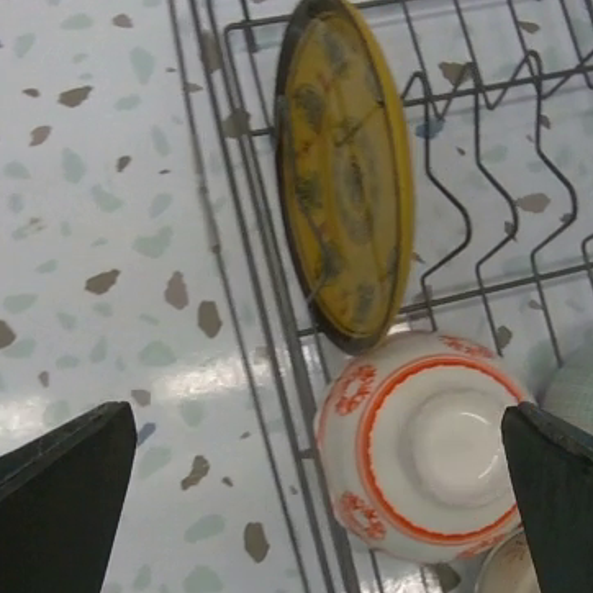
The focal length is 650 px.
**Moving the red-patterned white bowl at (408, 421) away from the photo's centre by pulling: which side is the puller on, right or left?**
right

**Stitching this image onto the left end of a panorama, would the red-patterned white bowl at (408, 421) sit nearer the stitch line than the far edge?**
yes

